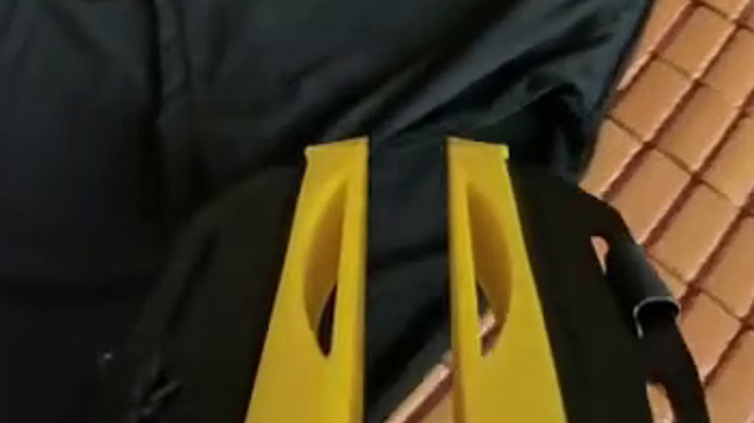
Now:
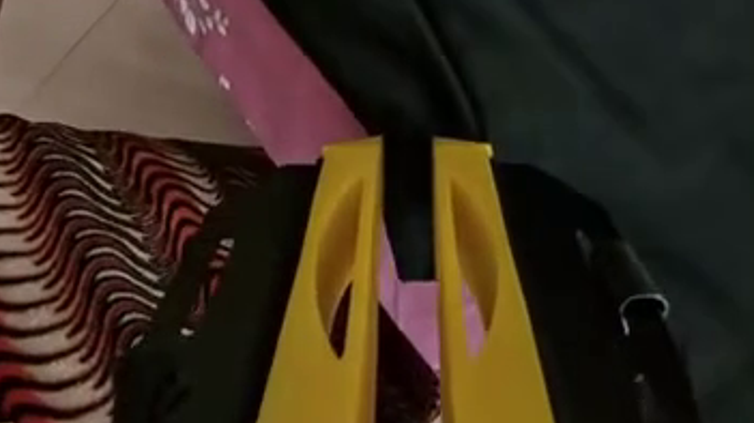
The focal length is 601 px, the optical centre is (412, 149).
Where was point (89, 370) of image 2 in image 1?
out of view
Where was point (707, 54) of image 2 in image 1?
out of view
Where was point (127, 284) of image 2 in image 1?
out of view
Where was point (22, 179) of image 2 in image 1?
out of view
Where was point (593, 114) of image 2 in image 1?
out of view
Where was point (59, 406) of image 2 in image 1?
out of view
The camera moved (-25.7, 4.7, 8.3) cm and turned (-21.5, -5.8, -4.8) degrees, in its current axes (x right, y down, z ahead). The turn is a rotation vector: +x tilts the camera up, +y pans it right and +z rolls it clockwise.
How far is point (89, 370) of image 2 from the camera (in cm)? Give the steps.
Same point in image 1: out of view, so can't triangulate
Depth ≈ 25.2 cm
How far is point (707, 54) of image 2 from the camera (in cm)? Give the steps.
Same point in image 1: out of view, so can't triangulate
Depth ≈ 17.9 cm
